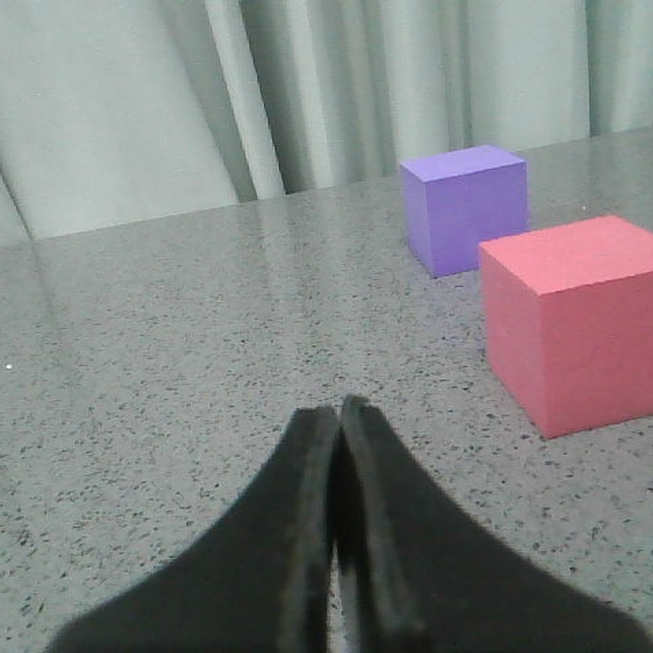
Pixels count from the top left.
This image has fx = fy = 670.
Q1. Which side of the frame, left or right, holds the pink-red cube at pixel <593, 302>? Return JSON.
A1. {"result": "right"}

Q2. If the pink-red cube at pixel <593, 302> and the purple cube at pixel <465, 196> were swept leftward together in the camera's view, which of the purple cube at pixel <465, 196> or the pink-red cube at pixel <593, 302> would be at the back, liable to be bumped from behind? Return JSON.
A2. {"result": "the pink-red cube"}

Q3. If the gripper ignored the item closer to the image's bottom edge, which of the pink-red cube at pixel <593, 302> or the purple cube at pixel <465, 196> would it pick? Return JSON.
A3. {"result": "the purple cube"}

Q4. Counting pixel columns from the left edge, does the purple cube at pixel <465, 196> come before the middle column? Return JSON.
A4. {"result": "no"}

Q5. If y counts upward from the bottom of the image, does min(y of the purple cube at pixel <465, 196>, y of the pink-red cube at pixel <593, 302>) equal the y of the purple cube at pixel <465, 196>? Return JSON.
A5. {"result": "no"}

Q6. Dragging both straight at the camera, does the purple cube at pixel <465, 196> reach it after the pink-red cube at pixel <593, 302>? Return JSON.
A6. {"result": "yes"}

